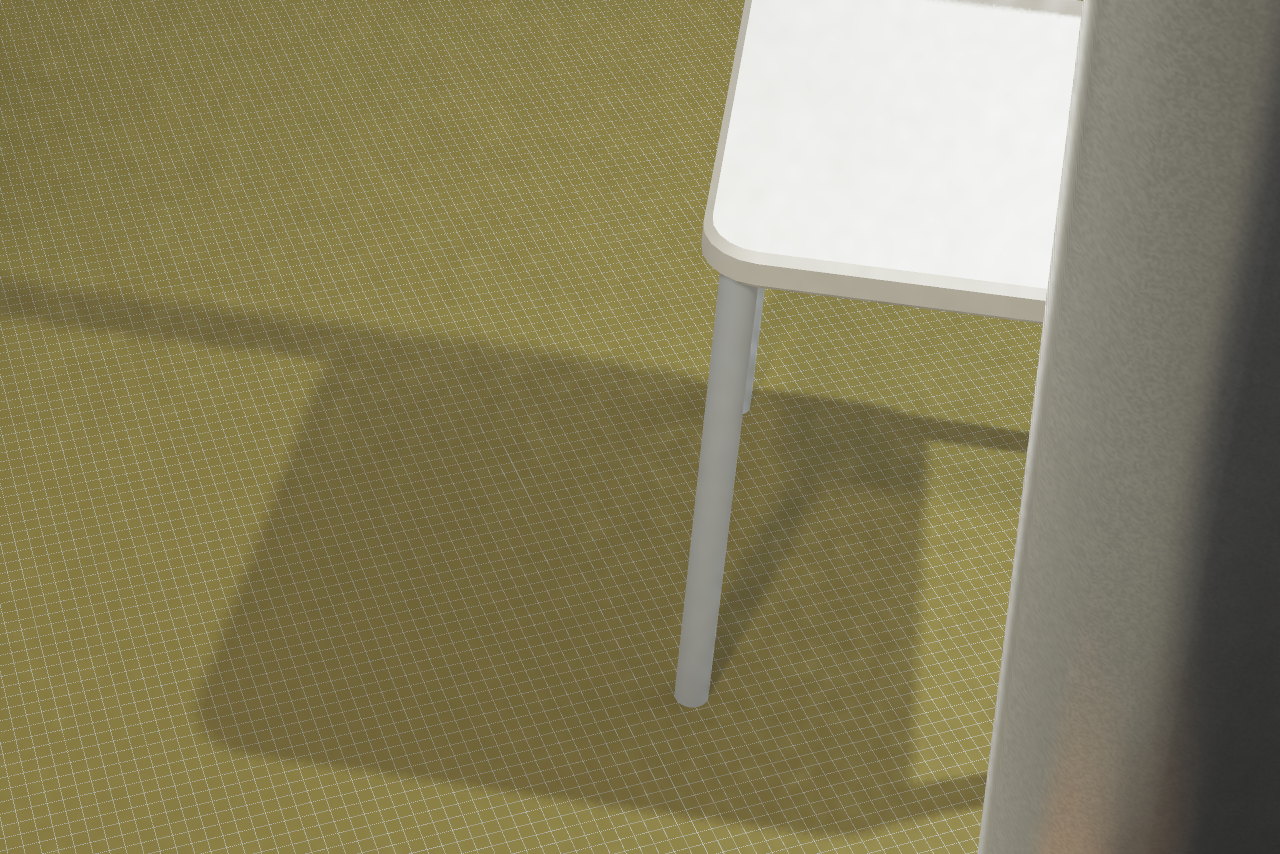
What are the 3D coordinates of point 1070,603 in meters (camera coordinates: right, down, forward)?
(0.065, 0.027, 0.346)

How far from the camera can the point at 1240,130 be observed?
10.94 inches

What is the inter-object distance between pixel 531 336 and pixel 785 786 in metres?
0.604

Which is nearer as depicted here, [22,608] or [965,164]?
[965,164]

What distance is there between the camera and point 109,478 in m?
2.042

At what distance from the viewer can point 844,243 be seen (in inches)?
62.75

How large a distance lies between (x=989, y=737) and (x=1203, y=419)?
63.01 inches

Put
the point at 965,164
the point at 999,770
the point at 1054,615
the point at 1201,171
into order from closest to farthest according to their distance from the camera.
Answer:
the point at 1201,171
the point at 1054,615
the point at 999,770
the point at 965,164

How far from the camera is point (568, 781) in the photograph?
1807 mm

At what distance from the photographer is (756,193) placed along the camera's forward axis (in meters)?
1.634

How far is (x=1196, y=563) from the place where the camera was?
0.321 meters

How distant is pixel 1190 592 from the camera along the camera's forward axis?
0.324 meters

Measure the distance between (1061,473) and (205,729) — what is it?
5.115 feet

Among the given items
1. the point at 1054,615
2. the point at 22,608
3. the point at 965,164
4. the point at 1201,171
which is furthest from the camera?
the point at 22,608

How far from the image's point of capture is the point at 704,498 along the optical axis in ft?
5.683

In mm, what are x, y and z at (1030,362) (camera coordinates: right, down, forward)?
(384, -63, 2258)

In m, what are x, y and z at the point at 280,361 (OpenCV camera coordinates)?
(-0.342, -0.062, 2.184)

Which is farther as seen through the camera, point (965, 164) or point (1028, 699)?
point (965, 164)

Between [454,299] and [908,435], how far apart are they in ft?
1.545

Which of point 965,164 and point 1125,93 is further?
point 965,164

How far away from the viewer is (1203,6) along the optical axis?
0.894ft

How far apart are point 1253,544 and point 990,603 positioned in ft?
5.570
